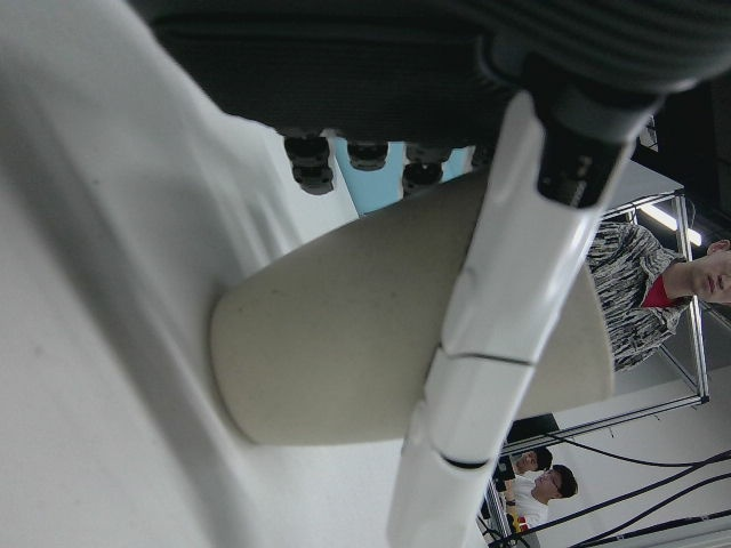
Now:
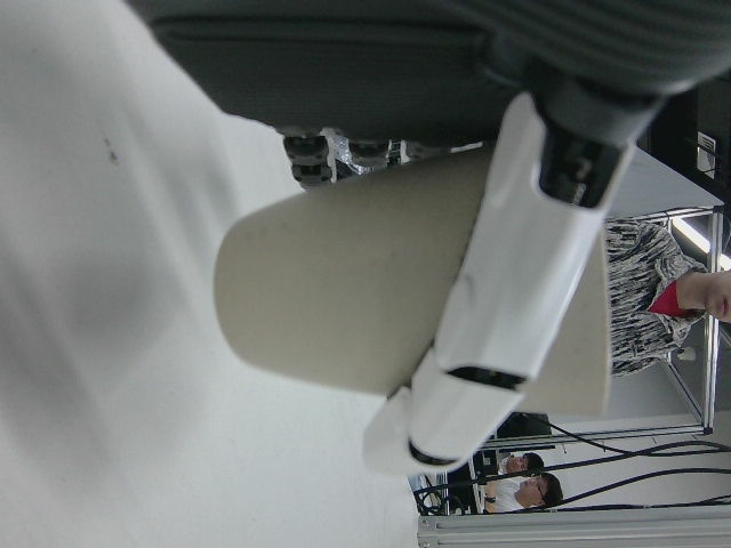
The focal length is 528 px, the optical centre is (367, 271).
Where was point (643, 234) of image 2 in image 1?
[624, 236]
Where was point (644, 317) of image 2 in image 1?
[638, 313]
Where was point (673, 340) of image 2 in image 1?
[667, 329]
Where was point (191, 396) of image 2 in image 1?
out of view
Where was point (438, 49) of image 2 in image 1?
on the gripper
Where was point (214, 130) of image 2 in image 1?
hidden
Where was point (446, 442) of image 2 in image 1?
on the gripper
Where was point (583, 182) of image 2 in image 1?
on the gripper
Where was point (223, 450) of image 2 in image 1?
out of view
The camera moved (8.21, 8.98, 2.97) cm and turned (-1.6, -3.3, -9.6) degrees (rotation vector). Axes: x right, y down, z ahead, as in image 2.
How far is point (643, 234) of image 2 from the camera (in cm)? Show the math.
Same point in image 1: (624, 236)
Lens distortion: small
Corrected for the turn = (624, 236) rotated by (1.6, 3.3, 9.6) degrees = (667, 267)
Disparity in y = 267 - 234 = 33 px
Pixels from centre = 267 - 271 = -4 px
Depth = (focal length × move down - pixels from centre × move ahead) / disparity = (528 × 8.98 - (-4) × 2.97) / 33 = (4741.44 - (-11.88)) / 33 = 4753.32 / 33 = 144.0 cm
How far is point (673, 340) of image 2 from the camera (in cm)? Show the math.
Same point in image 1: (667, 329)
Lens distortion: small
Corrected for the turn = (667, 329) rotated by (1.6, 3.3, 9.6) degrees = (694, 369)
Disparity in y = 369 - 340 = 29 px
Pixels from centre = 369 - 271 = 98 px
Depth = (focal length × move down - pixels from centre × move ahead) / disparity = (528 × 8.98 - 98 × 2.97) / 29 = (4741.44 - 291.06) / 29 = 4450.38 / 29 = 153.5 cm
